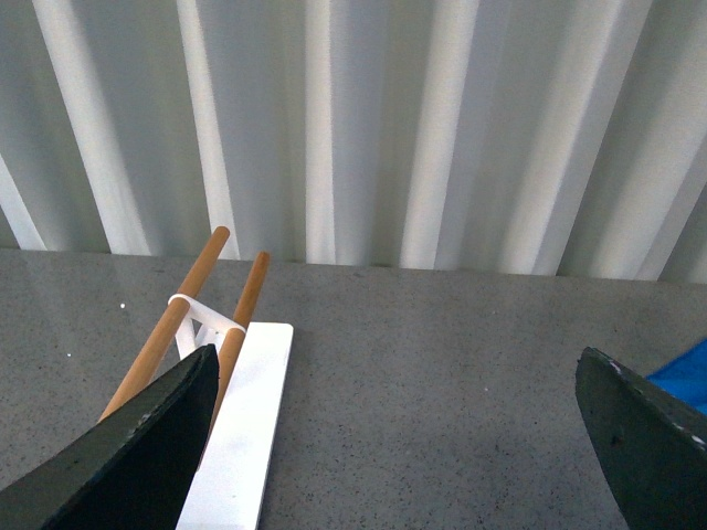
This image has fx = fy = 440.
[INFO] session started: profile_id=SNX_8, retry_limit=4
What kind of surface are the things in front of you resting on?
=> A dark grey, speckled surface
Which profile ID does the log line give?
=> The log line gives the profile ID as SNX_8.
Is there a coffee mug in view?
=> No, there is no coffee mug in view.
What's the straight distance from the point at (689, 371) over to the board at (238, 431)? Tell me briefly.
=> Close to 18.2 inches.
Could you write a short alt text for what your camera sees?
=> Two brown rods held by a white bracket lie beside a flat white panel, in front of a pale curtain.
Camera distance of pixel (391, 179)? Tell me briefly.
=> Around 24.5 inches.
